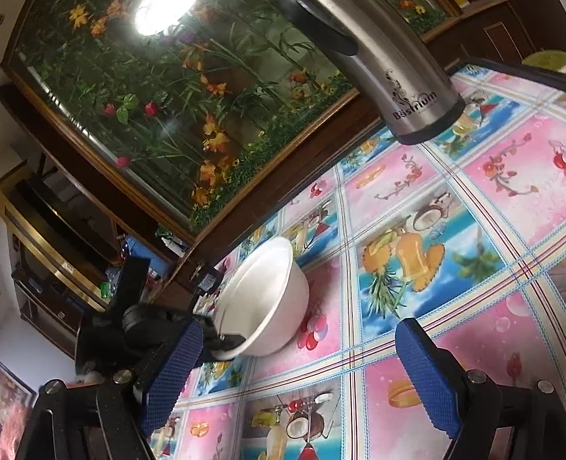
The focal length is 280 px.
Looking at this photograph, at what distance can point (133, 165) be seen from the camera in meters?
1.40

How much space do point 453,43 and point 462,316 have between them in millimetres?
1246

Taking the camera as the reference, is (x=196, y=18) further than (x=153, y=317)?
Yes

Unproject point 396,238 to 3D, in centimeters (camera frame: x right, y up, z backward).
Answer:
(11.1, -0.7, -25.4)

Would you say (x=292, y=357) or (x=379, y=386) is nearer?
(x=379, y=386)

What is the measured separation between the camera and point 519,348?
10.0 centimetres

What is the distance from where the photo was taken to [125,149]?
135.0 cm

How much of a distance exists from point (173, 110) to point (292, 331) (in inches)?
50.63

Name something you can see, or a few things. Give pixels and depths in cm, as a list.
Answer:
- steel flask (372, 52): 26.8 cm

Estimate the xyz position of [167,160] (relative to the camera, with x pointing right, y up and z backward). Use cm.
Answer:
(-62.5, 38.1, -137.1)

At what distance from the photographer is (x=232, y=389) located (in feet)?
0.95

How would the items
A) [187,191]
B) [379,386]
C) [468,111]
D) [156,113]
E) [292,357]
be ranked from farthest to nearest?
[187,191]
[156,113]
[468,111]
[292,357]
[379,386]

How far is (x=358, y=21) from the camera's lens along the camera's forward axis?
0.25 m

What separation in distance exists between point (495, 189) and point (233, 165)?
49.77 inches

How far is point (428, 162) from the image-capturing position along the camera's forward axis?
0.29 metres

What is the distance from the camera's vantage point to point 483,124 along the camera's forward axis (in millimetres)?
244

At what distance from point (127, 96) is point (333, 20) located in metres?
1.33

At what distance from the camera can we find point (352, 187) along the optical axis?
15.86 inches
